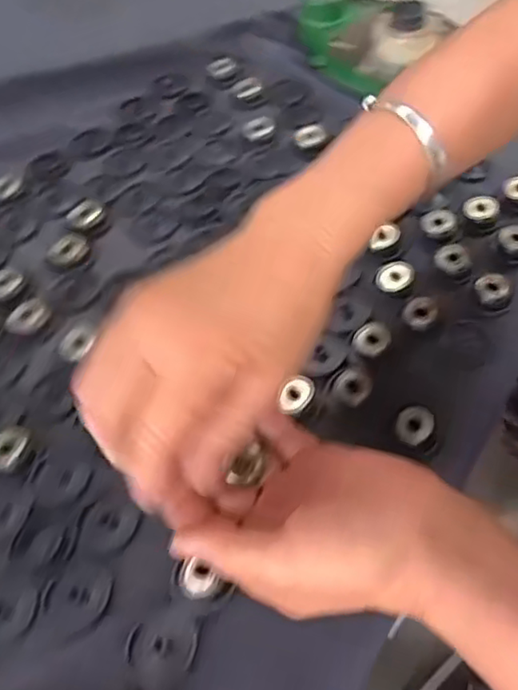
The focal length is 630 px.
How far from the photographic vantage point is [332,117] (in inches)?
21.17

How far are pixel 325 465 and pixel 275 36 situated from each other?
0.470 metres

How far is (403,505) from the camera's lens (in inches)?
10.86

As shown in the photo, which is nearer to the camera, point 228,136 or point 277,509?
point 277,509

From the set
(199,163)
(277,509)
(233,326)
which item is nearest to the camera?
(233,326)

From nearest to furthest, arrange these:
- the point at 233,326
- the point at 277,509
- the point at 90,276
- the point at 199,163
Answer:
1. the point at 233,326
2. the point at 277,509
3. the point at 90,276
4. the point at 199,163

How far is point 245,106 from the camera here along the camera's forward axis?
22.18 inches

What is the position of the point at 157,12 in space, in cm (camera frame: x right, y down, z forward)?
(-12.5, -42.8, 81.4)

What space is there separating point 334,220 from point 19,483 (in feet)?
0.798

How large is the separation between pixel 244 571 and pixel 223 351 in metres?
0.094

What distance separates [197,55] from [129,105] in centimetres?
8.3

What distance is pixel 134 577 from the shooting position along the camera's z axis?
1.205 feet

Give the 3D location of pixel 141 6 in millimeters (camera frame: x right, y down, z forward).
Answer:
(-145, -437, 821)

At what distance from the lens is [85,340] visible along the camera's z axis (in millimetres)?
447

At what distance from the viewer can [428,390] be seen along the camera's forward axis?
15.20 inches

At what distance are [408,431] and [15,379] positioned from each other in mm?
254

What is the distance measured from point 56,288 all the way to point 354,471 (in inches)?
11.07

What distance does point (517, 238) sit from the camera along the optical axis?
417 millimetres

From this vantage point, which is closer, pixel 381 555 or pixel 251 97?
pixel 381 555

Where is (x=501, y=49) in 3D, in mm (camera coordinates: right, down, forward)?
(131, -162, 311)

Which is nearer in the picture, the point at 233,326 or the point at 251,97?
the point at 233,326

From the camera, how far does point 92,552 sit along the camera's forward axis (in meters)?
0.380

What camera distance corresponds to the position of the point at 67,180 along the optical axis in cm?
54.9
